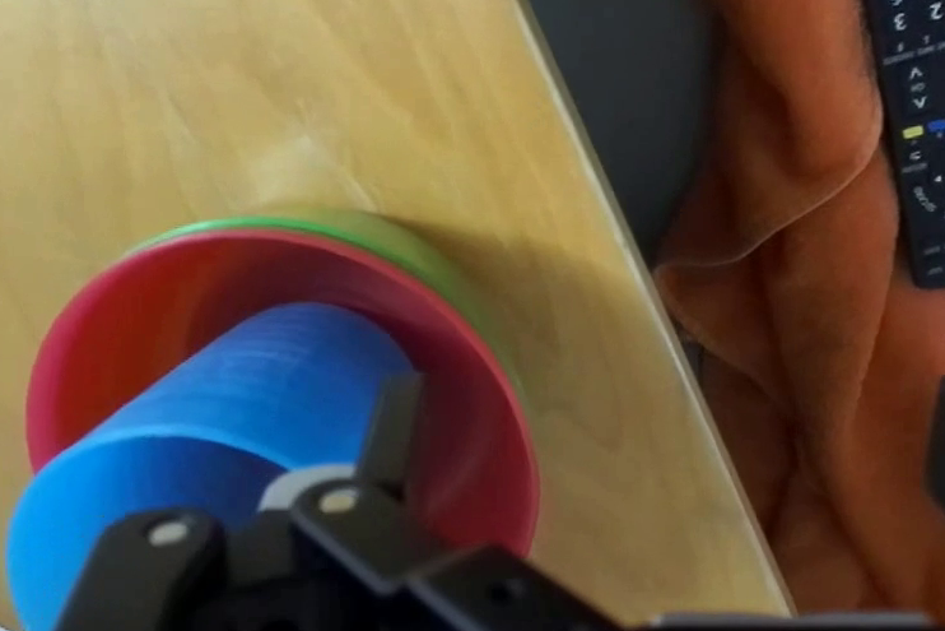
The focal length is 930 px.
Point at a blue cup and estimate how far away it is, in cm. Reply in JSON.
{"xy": [256, 413], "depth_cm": 17.1}
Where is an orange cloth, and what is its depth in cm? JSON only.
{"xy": [833, 343], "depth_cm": 43.2}
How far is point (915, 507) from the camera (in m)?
0.485
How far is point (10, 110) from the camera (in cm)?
24.5
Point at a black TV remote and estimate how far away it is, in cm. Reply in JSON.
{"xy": [941, 224], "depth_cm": 41.1}
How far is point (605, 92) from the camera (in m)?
0.450
